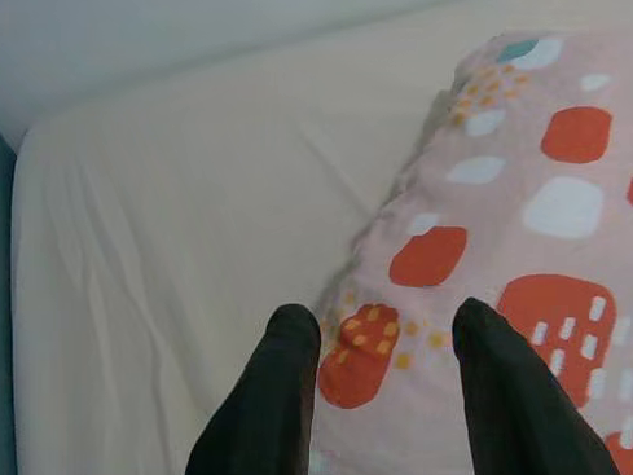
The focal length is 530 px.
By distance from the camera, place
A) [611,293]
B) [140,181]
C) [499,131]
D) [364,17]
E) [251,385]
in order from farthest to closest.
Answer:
[364,17] → [140,181] → [499,131] → [611,293] → [251,385]

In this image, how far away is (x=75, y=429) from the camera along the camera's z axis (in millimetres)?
448

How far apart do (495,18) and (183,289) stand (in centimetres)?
66.8

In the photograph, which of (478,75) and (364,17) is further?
(364,17)

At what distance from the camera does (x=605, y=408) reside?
0.824 ft

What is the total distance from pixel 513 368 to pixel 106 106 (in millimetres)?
839

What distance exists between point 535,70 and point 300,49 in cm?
46.6

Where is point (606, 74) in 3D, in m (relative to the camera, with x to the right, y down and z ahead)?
(0.243, -0.137, 0.434)

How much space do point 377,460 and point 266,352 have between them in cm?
21.4

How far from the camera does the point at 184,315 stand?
0.52 meters

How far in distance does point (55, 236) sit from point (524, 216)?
0.52 meters

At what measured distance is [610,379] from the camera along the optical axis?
0.26m

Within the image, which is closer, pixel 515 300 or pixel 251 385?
pixel 251 385

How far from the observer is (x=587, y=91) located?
0.42 m

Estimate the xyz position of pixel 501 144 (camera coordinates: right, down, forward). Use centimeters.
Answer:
(14.4, -7.2, 40.7)

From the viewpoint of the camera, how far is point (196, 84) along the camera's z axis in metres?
0.83

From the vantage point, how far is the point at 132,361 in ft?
1.60

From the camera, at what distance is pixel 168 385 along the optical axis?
18.37 inches

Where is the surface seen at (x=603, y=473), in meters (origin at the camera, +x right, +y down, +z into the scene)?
(0.035, 0.028, 0.060)

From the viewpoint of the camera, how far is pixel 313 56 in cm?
84.2

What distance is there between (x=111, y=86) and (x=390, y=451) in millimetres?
742

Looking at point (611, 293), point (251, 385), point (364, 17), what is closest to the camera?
point (251, 385)

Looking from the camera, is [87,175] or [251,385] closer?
[251,385]
